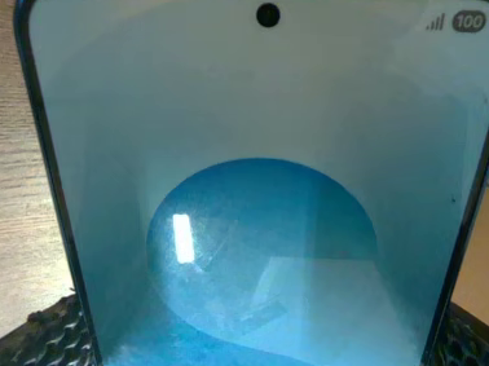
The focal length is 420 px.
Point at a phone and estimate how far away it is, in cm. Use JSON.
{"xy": [271, 109], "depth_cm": 6.0}
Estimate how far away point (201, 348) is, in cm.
8.2
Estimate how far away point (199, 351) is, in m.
0.083
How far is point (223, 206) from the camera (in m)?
0.068
